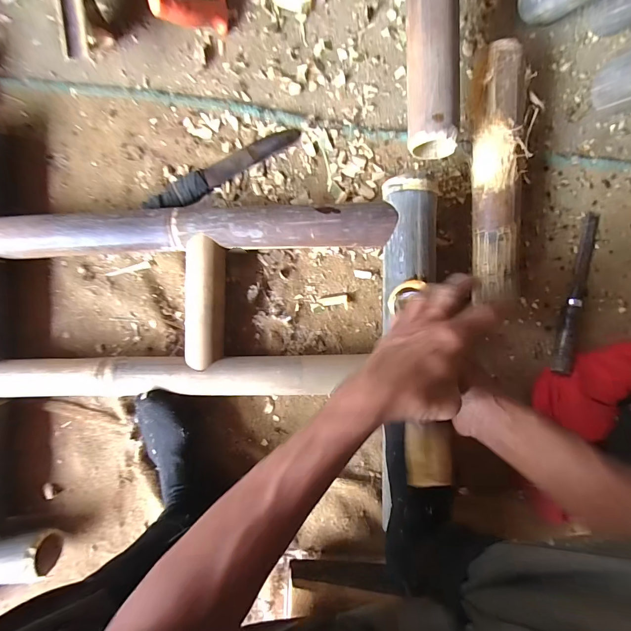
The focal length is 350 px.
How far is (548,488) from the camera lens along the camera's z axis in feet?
1.051

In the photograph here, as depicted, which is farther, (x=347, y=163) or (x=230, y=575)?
(x=347, y=163)

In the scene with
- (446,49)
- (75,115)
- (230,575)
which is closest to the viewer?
(230,575)

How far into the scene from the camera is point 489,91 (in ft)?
1.550

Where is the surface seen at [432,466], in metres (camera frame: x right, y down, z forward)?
(0.118, 0.151, 0.352)

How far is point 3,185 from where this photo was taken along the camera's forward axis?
52.8 centimetres

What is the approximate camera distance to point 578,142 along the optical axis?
0.518 metres

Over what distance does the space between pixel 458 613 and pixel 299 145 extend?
1.897ft

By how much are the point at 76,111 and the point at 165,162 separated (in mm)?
160

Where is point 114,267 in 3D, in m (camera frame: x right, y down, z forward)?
(-0.318, -0.076, 0.556)

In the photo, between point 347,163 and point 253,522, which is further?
point 347,163

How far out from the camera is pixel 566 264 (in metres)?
0.519

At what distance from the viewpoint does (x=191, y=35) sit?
542mm

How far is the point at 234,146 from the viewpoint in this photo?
54.0 centimetres

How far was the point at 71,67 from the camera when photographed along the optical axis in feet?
1.794

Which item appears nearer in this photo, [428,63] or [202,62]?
[428,63]

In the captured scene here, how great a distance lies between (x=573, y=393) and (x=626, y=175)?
329 millimetres

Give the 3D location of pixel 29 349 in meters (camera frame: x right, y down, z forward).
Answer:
(-0.458, 0.054, 0.562)

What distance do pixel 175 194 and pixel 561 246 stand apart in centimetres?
58.3

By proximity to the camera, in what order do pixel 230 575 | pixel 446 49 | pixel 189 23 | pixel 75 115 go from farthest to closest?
pixel 75 115, pixel 189 23, pixel 446 49, pixel 230 575

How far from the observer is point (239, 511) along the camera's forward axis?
0.835 feet

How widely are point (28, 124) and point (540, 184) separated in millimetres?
789

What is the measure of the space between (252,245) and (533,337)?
0.441 meters
